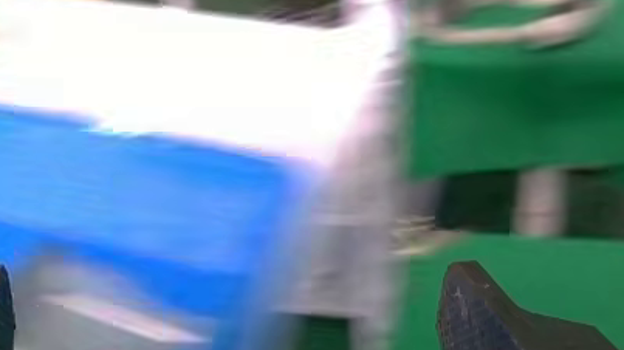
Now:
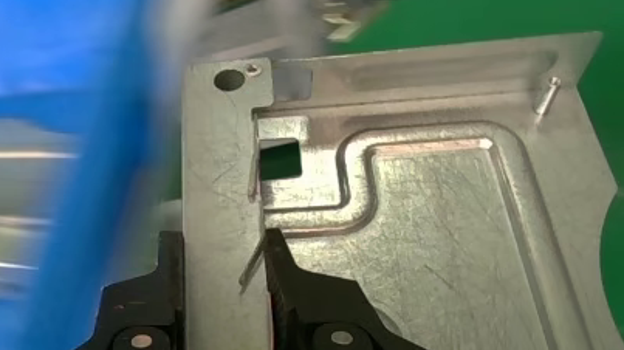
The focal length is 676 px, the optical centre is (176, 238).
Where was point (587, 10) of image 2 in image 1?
out of view
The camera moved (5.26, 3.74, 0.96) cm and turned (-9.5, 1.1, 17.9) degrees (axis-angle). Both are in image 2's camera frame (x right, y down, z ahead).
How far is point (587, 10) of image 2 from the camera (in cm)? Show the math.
Match in image 1: out of view, so can't triangulate
Estimated depth ~ 64.1 cm
